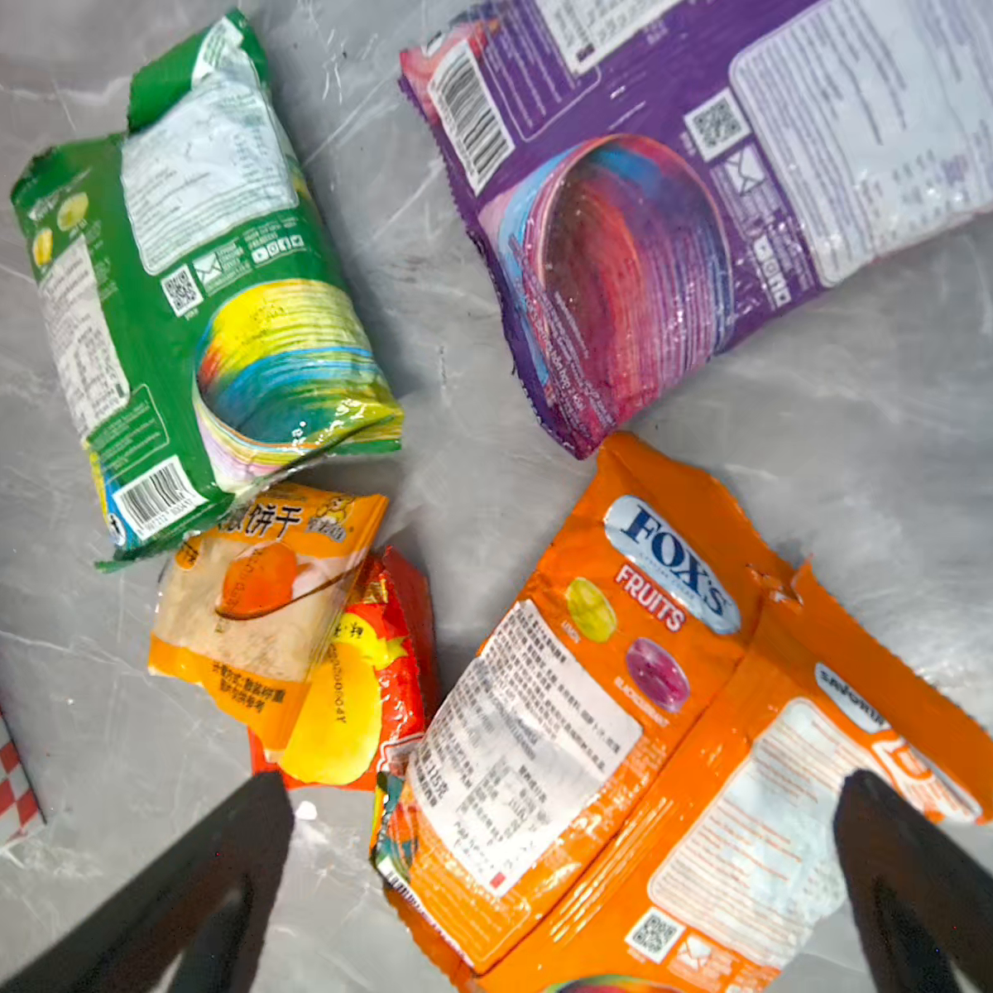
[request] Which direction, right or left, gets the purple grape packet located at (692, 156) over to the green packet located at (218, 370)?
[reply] Left.
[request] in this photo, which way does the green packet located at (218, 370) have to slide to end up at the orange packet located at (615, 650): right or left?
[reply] Right.
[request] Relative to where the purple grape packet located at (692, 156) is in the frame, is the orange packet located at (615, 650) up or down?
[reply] Down.
